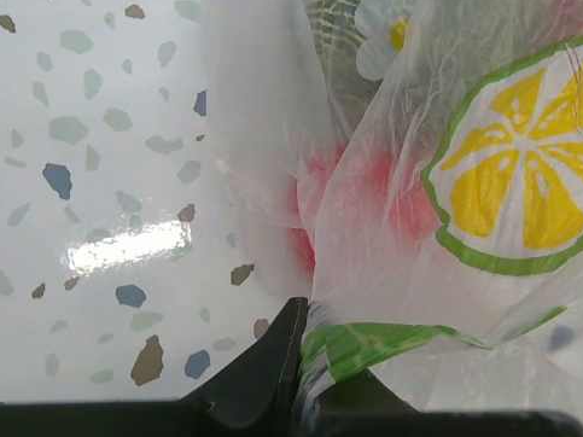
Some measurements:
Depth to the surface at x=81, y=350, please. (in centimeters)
25.4 centimeters.
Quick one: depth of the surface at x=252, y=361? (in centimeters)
9.6 centimeters.
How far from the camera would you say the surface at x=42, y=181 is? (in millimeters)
264 millimeters.
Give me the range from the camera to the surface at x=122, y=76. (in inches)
10.7 inches.
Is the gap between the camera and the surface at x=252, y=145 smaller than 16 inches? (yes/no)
Yes.
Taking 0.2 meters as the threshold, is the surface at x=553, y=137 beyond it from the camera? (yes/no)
No.
